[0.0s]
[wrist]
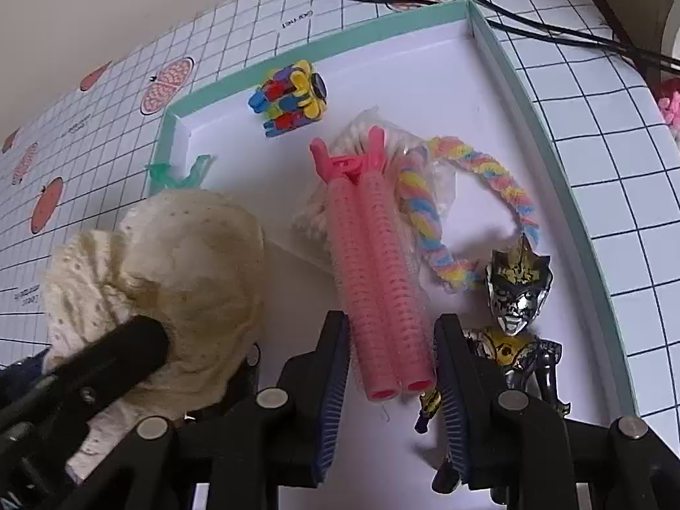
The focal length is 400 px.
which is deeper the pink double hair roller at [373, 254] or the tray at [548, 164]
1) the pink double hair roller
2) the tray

2

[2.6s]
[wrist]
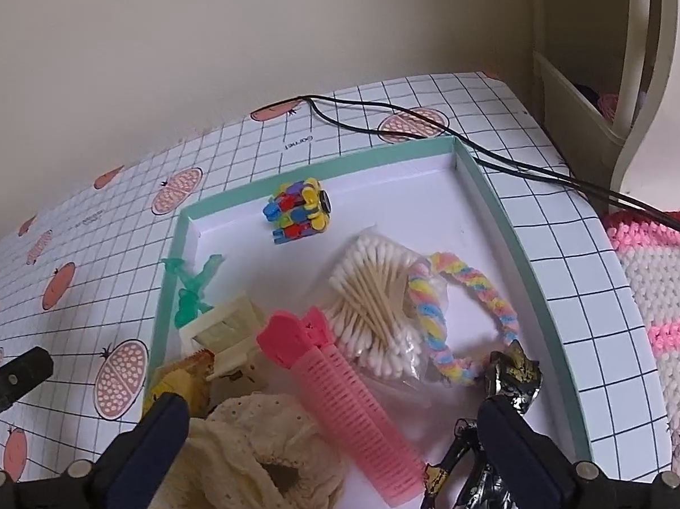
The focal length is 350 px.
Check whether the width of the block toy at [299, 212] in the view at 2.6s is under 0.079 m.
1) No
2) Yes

2

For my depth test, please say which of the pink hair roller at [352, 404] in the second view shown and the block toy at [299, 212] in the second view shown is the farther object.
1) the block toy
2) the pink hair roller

1

